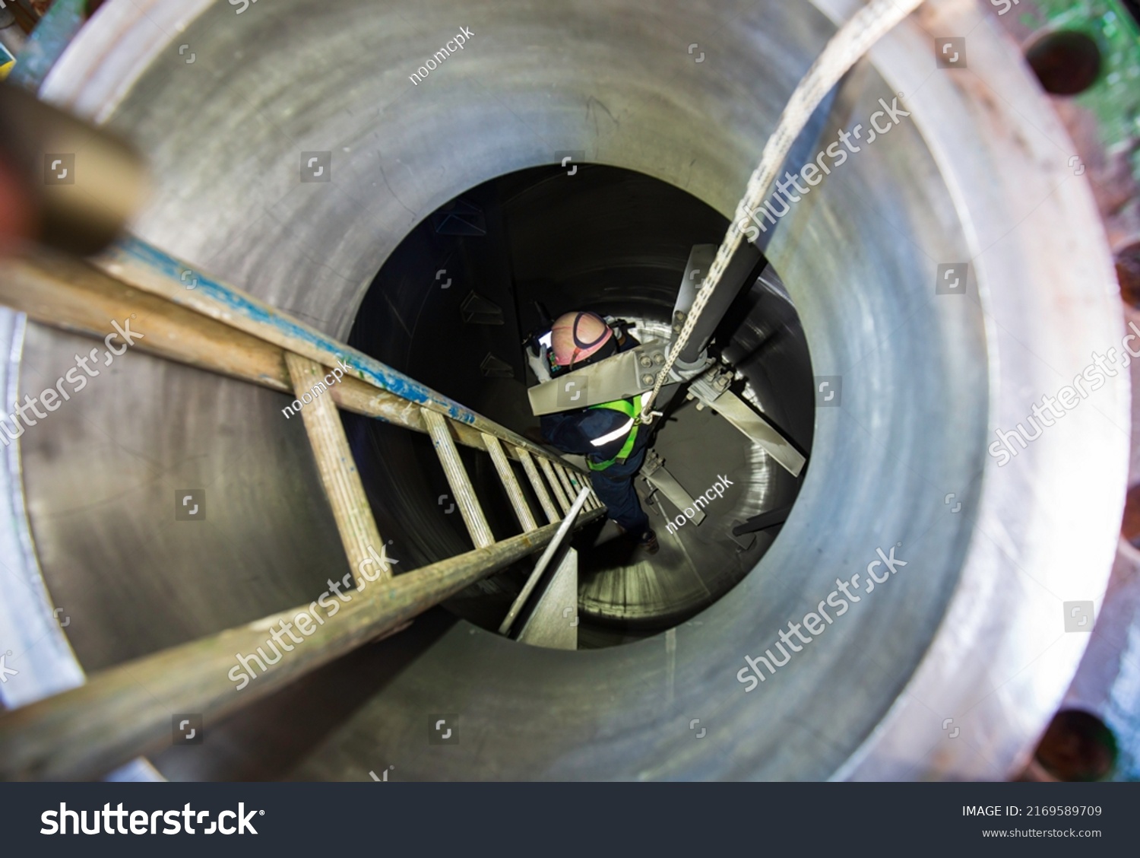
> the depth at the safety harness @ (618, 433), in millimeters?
2399 millimeters
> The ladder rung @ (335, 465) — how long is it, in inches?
14.8 inches
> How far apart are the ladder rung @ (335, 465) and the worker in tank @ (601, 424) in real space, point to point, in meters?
1.364 meters
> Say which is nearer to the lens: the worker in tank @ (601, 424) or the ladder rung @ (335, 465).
The ladder rung
